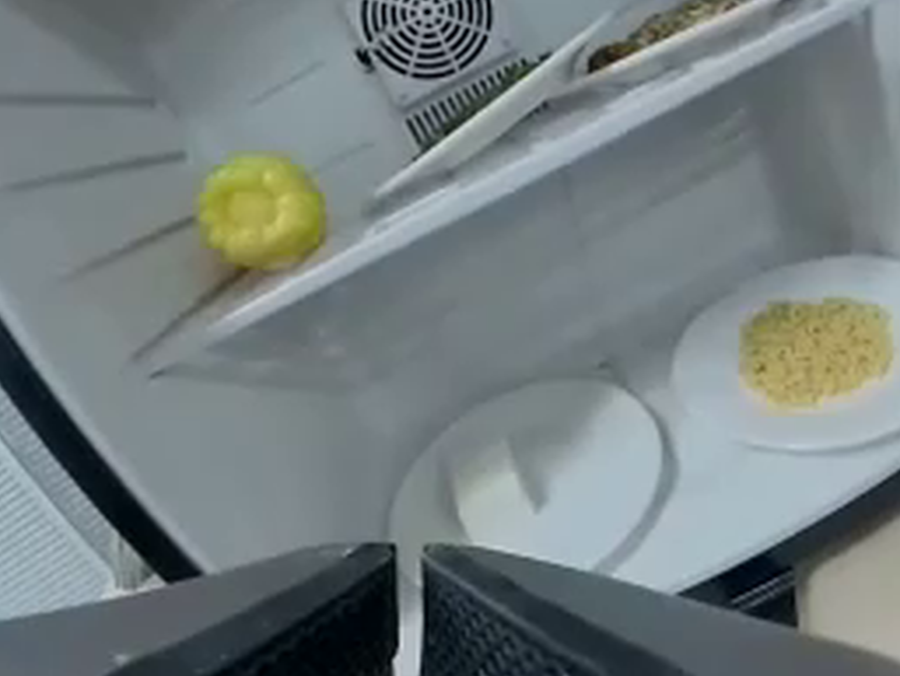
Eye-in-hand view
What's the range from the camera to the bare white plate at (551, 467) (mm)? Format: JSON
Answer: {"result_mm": 273}
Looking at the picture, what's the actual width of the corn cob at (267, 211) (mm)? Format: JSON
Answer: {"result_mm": 49}
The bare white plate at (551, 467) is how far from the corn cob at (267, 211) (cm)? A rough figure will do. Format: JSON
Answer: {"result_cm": 20}
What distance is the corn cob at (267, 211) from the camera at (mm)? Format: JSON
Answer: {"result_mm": 195}
